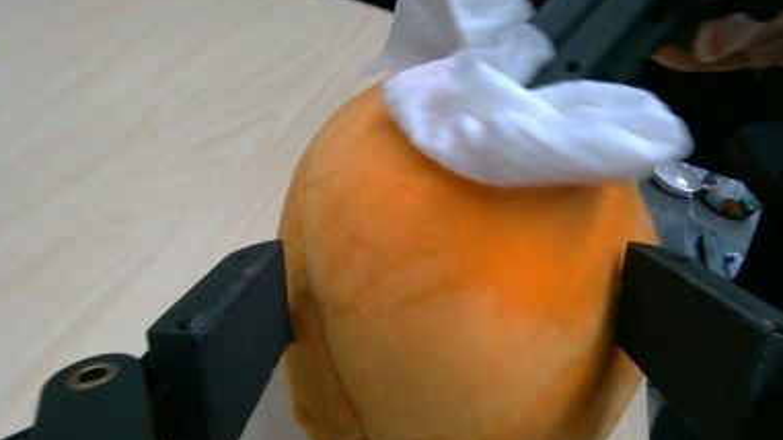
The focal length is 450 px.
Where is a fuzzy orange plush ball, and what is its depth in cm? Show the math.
Position in the image: (459, 330)
Edges: (287, 275), (611, 308)
Apparent size = sqrt((611 - 287)^2 + (308 - 275)^2) = 326 px
Real size: about 6.6 cm
Depth = focal length * real size / apparent size = 450 * 6.6 / 326 = 9.1 cm
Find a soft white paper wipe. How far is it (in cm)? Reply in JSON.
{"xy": [531, 120], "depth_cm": 8.7}
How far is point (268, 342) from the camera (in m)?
0.08
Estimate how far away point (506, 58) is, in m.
0.10
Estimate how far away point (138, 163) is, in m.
0.23
